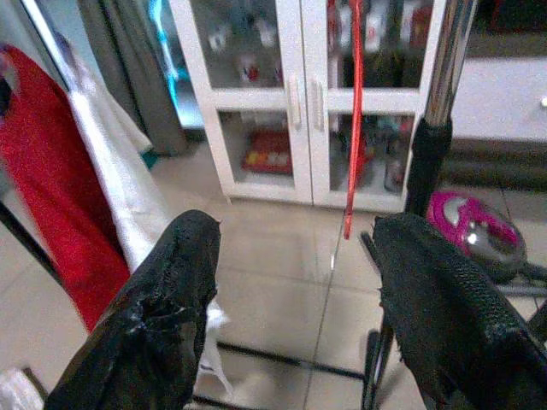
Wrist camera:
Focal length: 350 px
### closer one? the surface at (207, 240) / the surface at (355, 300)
the surface at (207, 240)

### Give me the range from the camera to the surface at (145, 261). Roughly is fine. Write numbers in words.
seven centimetres

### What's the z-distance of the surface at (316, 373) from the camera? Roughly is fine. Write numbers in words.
eighty-six centimetres

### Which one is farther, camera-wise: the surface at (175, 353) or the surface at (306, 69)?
the surface at (306, 69)

